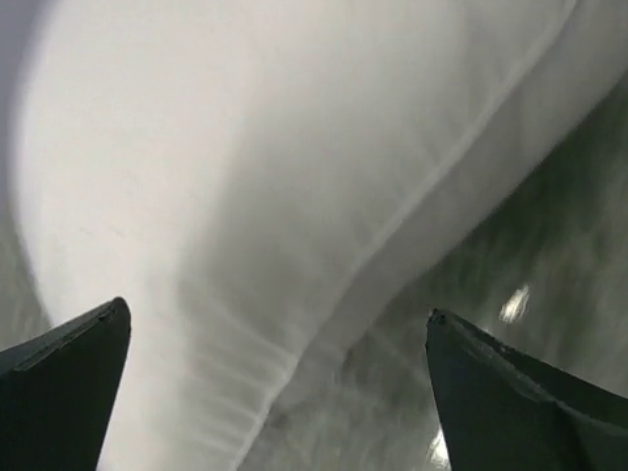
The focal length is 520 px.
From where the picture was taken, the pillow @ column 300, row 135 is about 0.179 metres away.
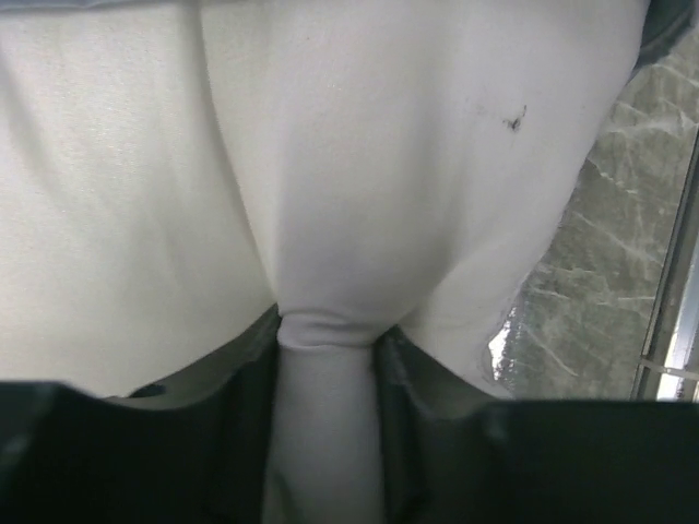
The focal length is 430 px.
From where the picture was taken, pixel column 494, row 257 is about 0.149 metres away.
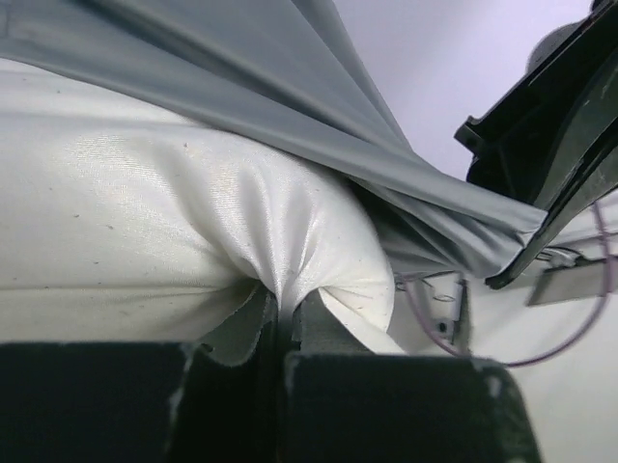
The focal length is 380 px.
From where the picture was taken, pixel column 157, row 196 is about 0.122 metres away.
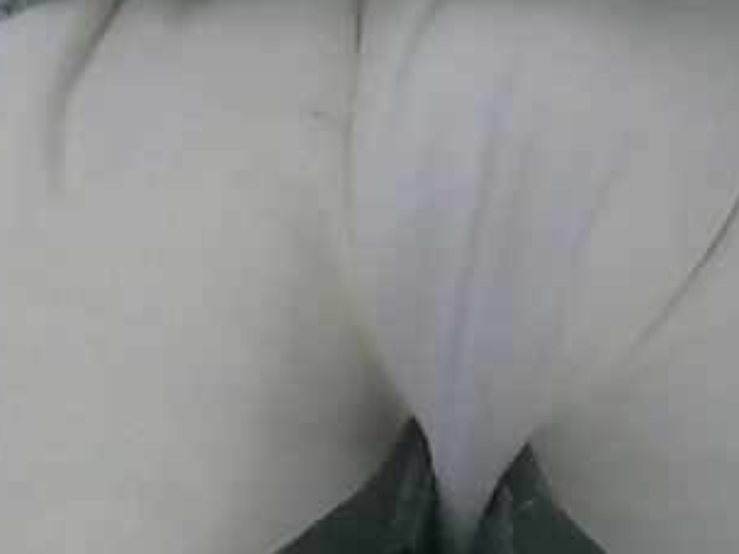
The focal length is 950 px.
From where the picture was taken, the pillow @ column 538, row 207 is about 0.138 metres away.
